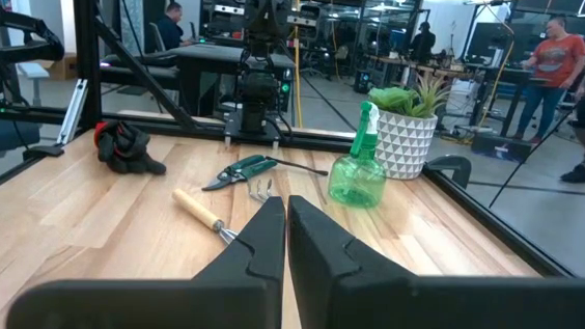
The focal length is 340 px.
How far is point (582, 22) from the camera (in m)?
3.994
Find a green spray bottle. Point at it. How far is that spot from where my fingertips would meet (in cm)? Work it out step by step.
Where the fingertips would meet: pixel (287, 210), depth ≈ 10.9 cm
Green spray bottle: pixel (357, 181), depth ≈ 50.6 cm
Forward = object depth - fingertip depth = 50.6 - 10.9 = 39.7 cm
Right of the fingertips ≈ 14.5 cm
Down from the fingertips ≈ 2.4 cm
Total distance = sqrt(forward^2 + right^2 + down^2) = sqrt(39.7^2 + 14.5^2 + 2.4^2) = 42.3 cm
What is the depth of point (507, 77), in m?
4.208
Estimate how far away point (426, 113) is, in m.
0.632
